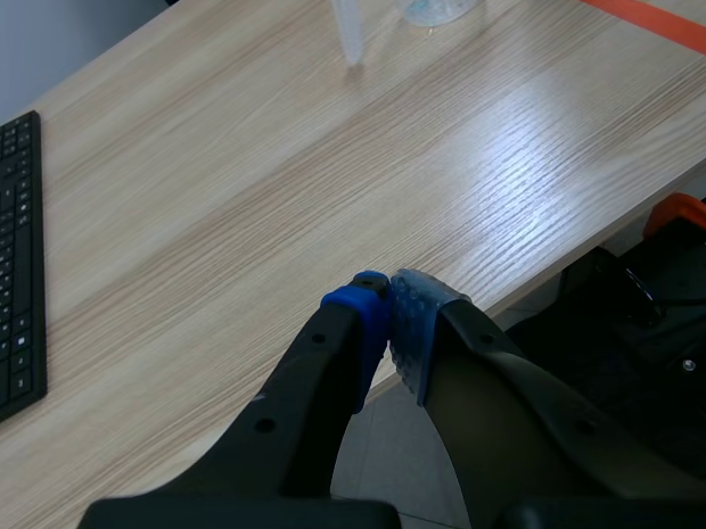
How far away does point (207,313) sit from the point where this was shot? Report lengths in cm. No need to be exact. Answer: 32cm
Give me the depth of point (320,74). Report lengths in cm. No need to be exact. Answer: 41cm
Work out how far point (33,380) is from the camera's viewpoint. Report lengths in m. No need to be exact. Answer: 0.33m
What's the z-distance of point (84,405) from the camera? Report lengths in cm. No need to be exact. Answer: 31cm
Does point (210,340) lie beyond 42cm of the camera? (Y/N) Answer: N
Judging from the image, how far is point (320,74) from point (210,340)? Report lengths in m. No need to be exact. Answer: 0.26m
